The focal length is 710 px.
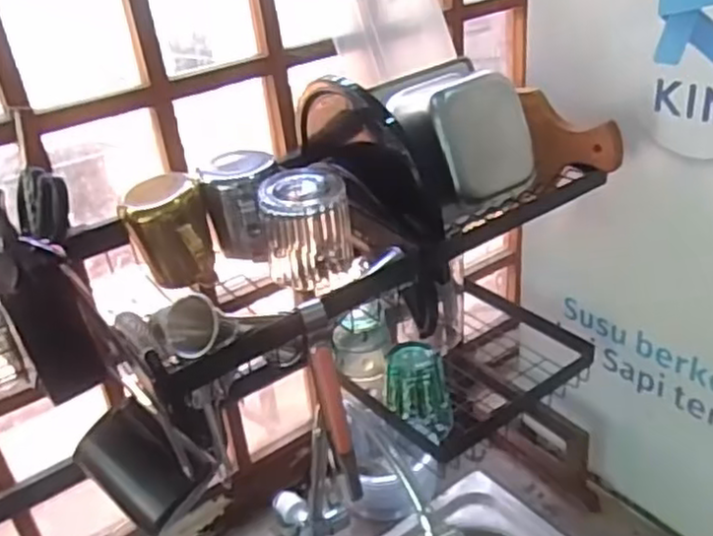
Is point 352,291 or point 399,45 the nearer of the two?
point 352,291

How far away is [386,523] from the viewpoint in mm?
984

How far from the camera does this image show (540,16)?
32.51 inches

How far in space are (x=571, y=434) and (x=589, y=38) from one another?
1.618ft

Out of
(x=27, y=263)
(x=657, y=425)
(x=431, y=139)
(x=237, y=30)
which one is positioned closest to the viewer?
(x=27, y=263)

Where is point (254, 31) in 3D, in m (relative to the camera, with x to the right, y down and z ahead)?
(-0.109, -0.253, 0.767)

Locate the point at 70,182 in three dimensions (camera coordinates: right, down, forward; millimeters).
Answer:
(-284, -85, 710)

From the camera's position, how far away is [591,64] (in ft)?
2.579

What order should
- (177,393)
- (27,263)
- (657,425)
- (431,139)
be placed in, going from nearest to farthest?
(177,393) < (27,263) < (431,139) < (657,425)

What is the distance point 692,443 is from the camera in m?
0.850

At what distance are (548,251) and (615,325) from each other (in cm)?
13.0

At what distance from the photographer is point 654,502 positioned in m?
0.939

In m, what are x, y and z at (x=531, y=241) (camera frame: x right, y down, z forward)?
(0.236, -0.035, 0.964)

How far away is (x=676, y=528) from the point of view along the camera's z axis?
91.9cm

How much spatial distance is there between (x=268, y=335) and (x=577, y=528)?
598 millimetres

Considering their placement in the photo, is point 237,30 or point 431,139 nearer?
point 431,139

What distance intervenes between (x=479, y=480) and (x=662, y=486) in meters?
0.280

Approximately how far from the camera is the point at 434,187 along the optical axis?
0.691m

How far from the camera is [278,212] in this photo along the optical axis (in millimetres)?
648

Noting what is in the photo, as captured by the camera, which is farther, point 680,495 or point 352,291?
point 680,495

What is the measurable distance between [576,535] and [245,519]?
0.450 m

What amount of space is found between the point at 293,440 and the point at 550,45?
2.058 ft

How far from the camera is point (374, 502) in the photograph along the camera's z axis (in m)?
0.985
